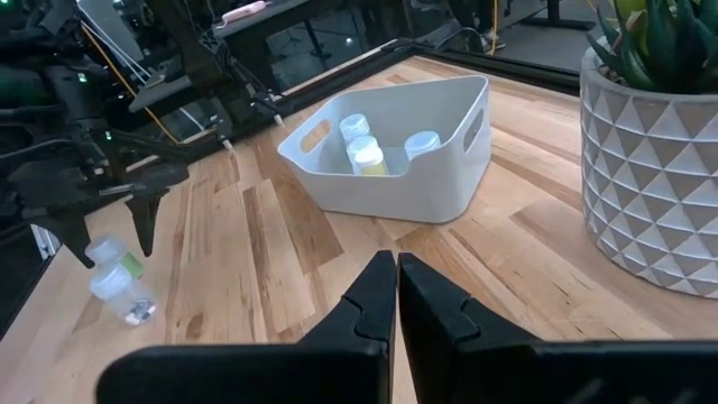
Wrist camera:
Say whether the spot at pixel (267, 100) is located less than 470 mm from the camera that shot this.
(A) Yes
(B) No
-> B
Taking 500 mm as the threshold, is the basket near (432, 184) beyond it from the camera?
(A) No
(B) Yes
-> A
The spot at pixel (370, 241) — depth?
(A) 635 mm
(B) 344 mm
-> B
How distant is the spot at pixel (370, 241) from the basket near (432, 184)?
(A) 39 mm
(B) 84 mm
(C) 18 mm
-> B
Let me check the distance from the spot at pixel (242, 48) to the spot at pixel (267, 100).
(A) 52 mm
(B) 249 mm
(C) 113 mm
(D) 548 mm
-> D
